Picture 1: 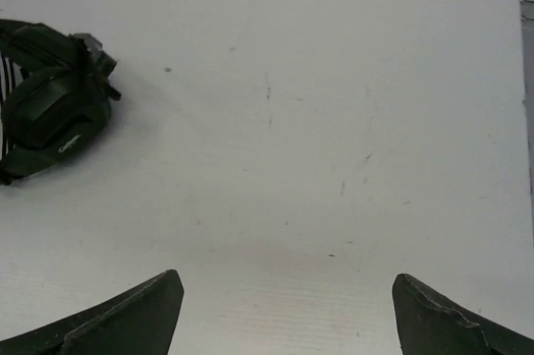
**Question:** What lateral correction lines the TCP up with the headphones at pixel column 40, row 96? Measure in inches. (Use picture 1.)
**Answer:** left: 8.4 inches

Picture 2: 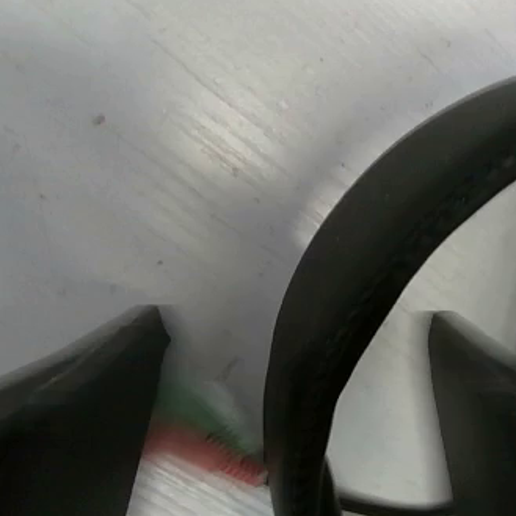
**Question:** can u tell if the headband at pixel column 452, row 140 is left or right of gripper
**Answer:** right

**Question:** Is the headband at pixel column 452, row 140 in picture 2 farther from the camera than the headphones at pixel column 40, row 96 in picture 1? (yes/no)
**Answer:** no

